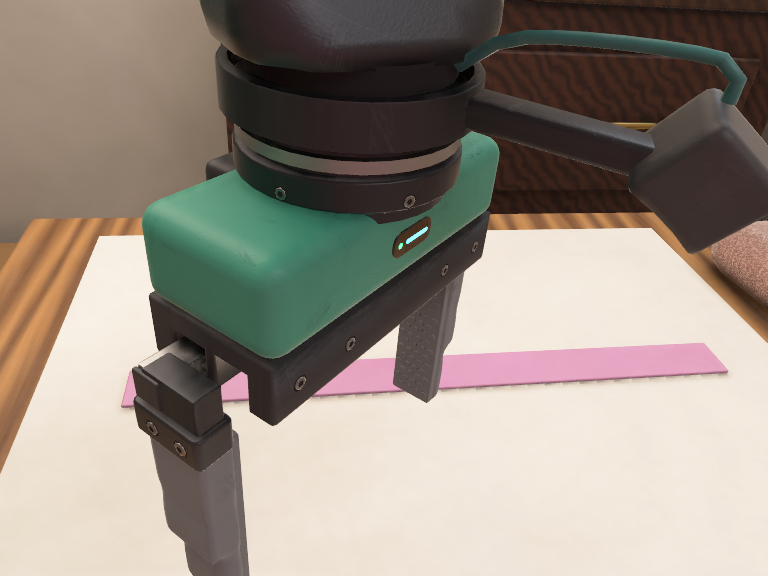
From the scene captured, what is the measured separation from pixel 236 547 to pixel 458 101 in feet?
0.477

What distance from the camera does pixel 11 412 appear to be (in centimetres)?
69.8

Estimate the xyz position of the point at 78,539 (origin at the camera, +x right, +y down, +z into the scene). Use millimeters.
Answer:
(-277, 228, 576)

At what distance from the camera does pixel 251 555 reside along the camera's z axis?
22.64 inches

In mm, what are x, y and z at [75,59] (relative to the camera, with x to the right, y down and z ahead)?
(-806, -597, 1656)

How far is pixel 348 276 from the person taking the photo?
6.28 inches

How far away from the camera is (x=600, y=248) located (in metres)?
1.090

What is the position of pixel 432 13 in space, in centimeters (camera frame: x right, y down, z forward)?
(1.1, -6.3, 14.5)

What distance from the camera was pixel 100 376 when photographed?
749 millimetres

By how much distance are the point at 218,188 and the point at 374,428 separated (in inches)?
22.83

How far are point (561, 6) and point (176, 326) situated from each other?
136.5 cm

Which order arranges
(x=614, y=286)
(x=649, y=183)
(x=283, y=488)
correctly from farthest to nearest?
(x=614, y=286) → (x=283, y=488) → (x=649, y=183)

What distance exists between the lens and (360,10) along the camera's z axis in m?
0.137

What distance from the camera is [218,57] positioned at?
156mm

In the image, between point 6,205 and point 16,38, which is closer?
point 16,38

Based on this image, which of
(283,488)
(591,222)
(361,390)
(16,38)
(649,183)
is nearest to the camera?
(649,183)

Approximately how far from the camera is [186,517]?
18.4 cm

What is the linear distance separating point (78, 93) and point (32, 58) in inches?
5.11

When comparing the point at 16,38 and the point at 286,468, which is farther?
the point at 16,38

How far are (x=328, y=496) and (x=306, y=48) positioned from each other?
22.21 inches

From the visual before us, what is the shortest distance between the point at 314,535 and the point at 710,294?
0.735 meters

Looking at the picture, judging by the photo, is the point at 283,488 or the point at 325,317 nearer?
the point at 325,317

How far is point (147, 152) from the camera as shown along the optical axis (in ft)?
5.988
